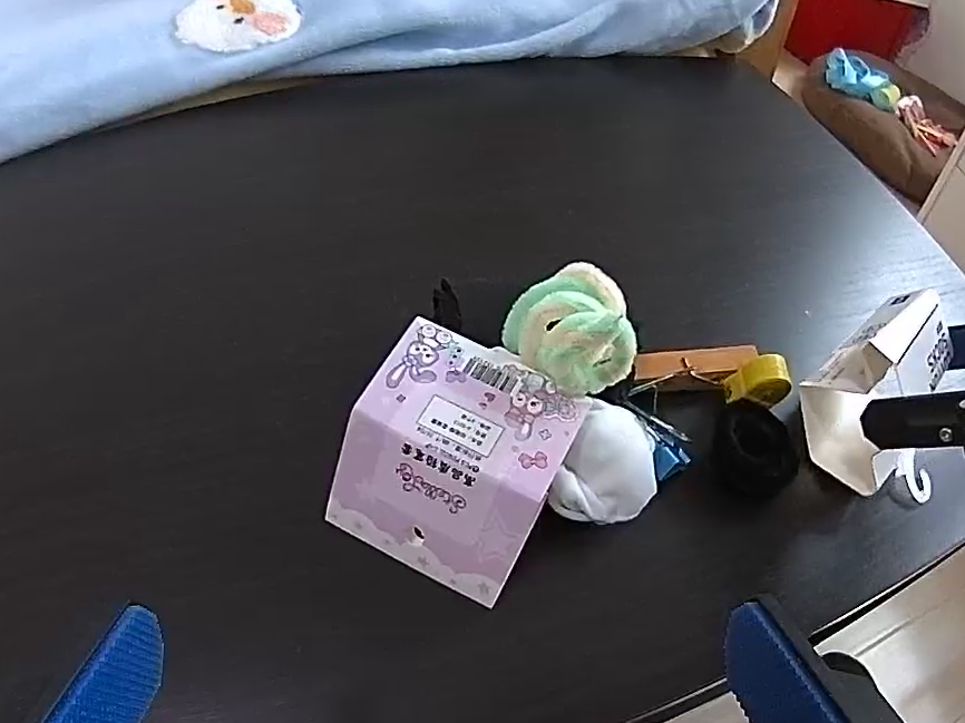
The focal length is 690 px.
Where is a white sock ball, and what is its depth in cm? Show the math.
Location: (600, 472)
Endpoints: (592, 523), (631, 411)
Size in the image = sqrt((631 - 592)^2 + (523 - 411)^2) = 119 px
Actual size: about 3.9 cm
Depth = focal length * actual size / size in the image = 690 * 3.9 / 119 = 22.6 cm
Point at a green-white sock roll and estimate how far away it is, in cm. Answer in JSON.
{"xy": [572, 328], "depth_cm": 20.1}
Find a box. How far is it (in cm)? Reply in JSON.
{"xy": [867, 378], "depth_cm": 20.6}
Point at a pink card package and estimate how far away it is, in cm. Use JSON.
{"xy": [449, 467], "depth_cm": 20.1}
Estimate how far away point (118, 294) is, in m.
0.28
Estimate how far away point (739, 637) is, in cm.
10.6
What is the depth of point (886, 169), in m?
1.03
